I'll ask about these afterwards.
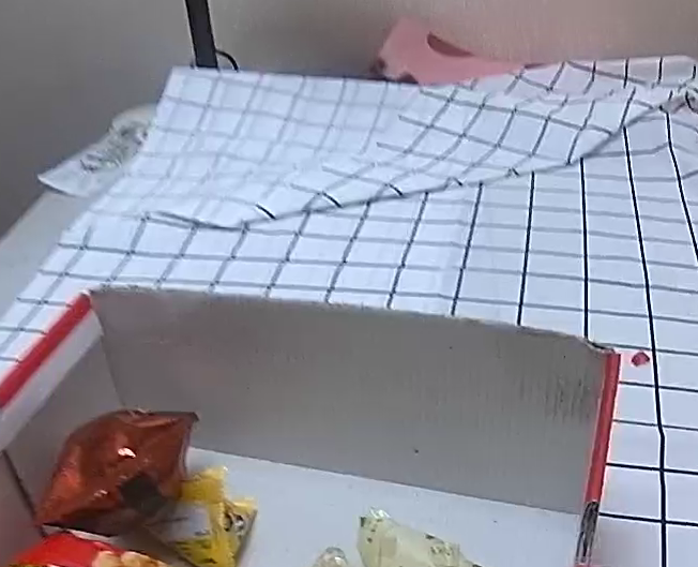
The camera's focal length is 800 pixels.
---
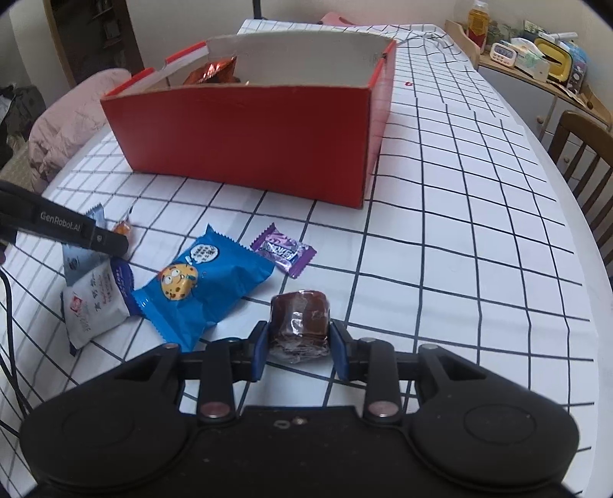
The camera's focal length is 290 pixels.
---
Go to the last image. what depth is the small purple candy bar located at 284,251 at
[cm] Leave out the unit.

20.3

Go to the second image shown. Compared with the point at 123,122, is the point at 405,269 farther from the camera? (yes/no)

no

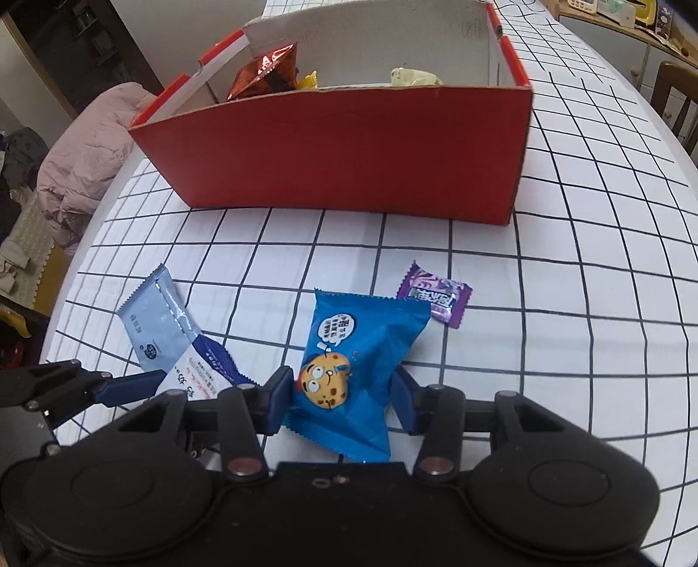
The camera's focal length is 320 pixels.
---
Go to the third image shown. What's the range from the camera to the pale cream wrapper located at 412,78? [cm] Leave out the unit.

23.0

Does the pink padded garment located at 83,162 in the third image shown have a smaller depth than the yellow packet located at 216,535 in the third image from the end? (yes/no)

no

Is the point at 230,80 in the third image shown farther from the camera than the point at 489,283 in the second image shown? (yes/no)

yes

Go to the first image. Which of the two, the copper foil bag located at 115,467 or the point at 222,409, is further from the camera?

point at 222,409

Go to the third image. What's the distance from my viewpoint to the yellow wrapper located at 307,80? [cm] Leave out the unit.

27.3

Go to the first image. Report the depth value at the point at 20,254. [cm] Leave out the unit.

70.8

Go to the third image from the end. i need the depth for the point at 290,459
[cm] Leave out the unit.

44.0

